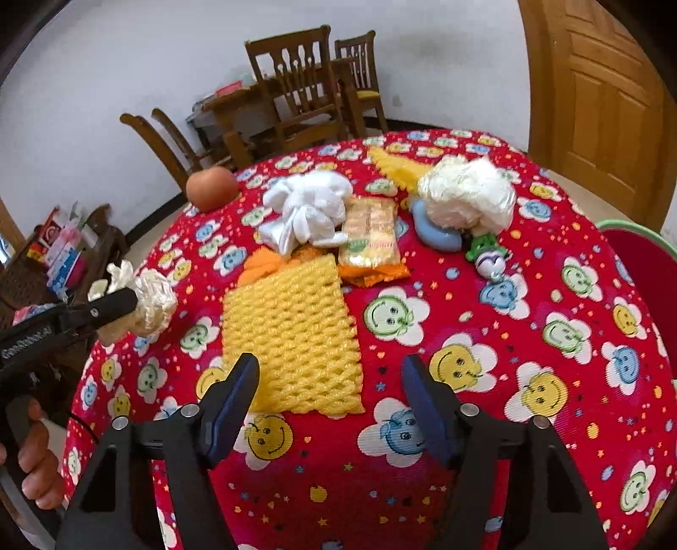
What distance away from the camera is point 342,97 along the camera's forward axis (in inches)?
46.03

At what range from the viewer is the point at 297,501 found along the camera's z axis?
9.3 centimetres

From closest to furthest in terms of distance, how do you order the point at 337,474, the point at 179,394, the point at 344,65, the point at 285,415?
the point at 337,474 → the point at 285,415 → the point at 179,394 → the point at 344,65

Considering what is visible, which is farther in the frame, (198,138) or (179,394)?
(198,138)

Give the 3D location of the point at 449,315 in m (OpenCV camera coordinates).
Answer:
(0.067, 0.015, 0.141)

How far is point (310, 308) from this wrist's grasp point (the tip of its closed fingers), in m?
0.031

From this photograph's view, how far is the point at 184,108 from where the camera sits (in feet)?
5.074

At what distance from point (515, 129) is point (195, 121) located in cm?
226.6

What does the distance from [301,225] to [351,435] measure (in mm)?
125

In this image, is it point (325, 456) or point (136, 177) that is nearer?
point (325, 456)

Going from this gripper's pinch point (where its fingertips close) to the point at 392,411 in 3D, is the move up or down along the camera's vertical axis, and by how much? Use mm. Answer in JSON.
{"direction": "down", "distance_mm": 22}

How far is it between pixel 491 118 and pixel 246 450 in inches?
73.63

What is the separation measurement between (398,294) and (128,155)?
254.9 cm

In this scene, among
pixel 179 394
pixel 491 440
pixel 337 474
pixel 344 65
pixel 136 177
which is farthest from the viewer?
pixel 136 177

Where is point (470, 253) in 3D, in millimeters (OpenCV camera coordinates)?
(94, -25, 160)

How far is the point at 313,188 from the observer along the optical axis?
0.172 m

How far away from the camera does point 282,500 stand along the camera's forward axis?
0.095 metres

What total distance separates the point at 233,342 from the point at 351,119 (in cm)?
150.6

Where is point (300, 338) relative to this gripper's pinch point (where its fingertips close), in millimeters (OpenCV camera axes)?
(-18, -11, 3)

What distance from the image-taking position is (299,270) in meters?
0.148

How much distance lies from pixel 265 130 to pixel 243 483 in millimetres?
1513

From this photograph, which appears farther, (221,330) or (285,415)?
(221,330)

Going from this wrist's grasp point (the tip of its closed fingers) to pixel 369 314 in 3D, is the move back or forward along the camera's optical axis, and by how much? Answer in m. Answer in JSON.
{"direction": "forward", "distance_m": 0.025}

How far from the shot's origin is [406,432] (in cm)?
10.3

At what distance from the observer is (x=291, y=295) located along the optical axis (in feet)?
0.469

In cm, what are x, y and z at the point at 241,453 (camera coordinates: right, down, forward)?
(-4.9, 8.8, 11.5)

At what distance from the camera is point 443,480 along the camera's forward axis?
86 mm
